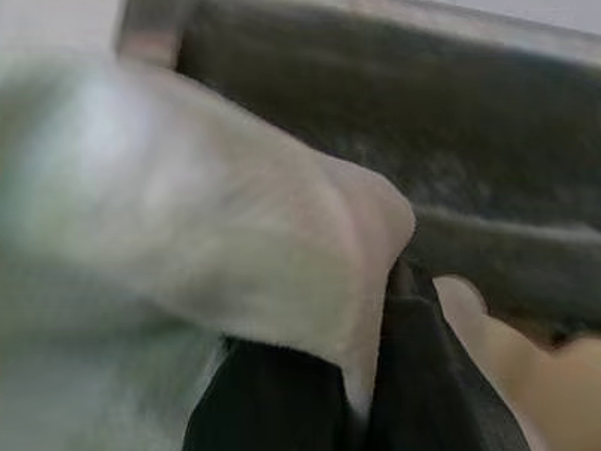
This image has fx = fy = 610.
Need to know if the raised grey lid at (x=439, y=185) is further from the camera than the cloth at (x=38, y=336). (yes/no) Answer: yes
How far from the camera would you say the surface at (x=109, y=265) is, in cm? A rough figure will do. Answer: 6 centimeters
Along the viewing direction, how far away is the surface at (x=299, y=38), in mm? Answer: 383 millimeters
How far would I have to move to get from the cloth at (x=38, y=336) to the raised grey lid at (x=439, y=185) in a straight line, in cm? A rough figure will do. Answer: 31 centimeters
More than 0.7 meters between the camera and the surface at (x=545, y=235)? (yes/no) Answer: no
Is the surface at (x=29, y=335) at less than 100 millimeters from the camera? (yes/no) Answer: yes
